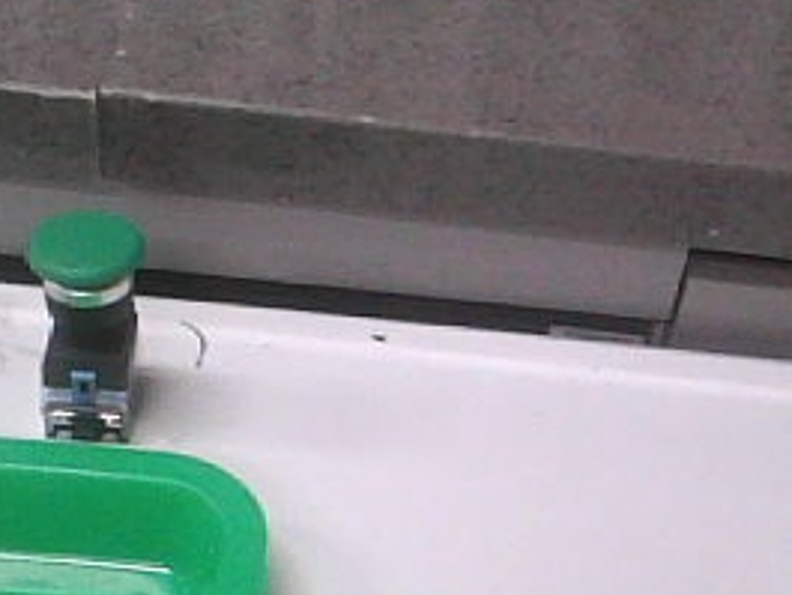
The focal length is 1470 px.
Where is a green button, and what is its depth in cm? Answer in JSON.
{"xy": [85, 246], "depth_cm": 48.2}
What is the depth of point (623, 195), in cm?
53.8
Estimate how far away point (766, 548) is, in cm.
50.5
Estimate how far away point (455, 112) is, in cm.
53.8
